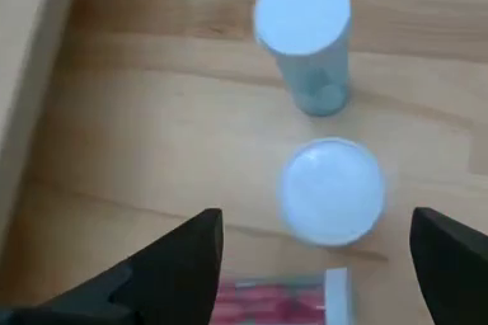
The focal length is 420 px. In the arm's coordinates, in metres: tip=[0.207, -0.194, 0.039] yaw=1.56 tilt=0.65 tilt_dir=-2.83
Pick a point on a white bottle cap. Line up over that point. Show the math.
White bottle cap: pixel (333, 185)
Going straight down, the gripper lands at: (322, 225)
Offset right in the image ≈ 0.004 m
Offset up in the image ≈ 0.009 m
Image right, in the arm's axes = (cos(yaw), sin(yaw)) = (cos(1.56), sin(1.56)) = (0.011, 1.000)
Image up, in the arm's axes = (-sin(yaw), cos(yaw)) = (-1.000, 0.011)
Move = offset right × image right + offset up × image up = 0.004 × (0.011, 1.000) + 0.009 × (-1.000, 0.011) = (-0.009, 0.004) m
New position = tip + move = (0.207, -0.194) + (-0.009, 0.004) = (0.198, -0.190) m
Distance to move = √((-0.009)² + 0.004²) = 0.010 m
Lined up to begin with (within 0.02 m)? 0.010 < 0.02, so yes
